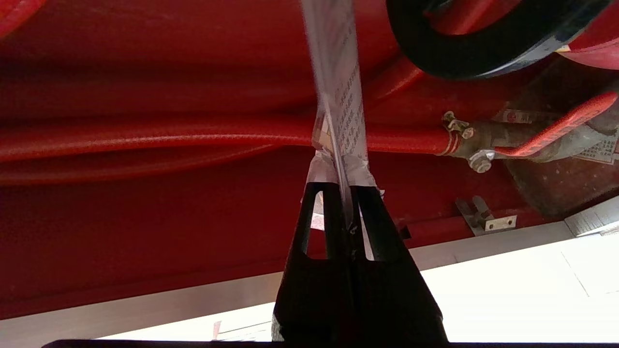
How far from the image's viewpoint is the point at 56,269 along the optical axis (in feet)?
0.71

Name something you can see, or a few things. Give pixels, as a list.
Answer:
- thin pale grey-white inspection card [338,102]

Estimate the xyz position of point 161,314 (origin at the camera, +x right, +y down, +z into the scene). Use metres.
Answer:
(-0.097, 0.091, 0.204)

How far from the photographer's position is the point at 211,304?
0.701ft

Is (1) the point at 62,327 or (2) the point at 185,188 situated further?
(2) the point at 185,188

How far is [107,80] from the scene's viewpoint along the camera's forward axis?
219 millimetres

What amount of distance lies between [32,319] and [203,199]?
0.424ft

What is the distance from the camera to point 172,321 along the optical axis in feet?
0.67

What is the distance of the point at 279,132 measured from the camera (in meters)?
0.24

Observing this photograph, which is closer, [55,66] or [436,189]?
[55,66]

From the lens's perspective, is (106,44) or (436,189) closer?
(106,44)

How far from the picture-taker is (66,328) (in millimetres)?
190

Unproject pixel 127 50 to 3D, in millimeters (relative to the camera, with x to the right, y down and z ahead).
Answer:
(-121, -83, 206)

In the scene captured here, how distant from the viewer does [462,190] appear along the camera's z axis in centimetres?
36.3

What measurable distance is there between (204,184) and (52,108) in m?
0.12

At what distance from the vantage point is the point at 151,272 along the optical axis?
231 millimetres

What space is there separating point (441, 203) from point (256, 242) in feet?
0.69

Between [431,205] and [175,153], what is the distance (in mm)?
263
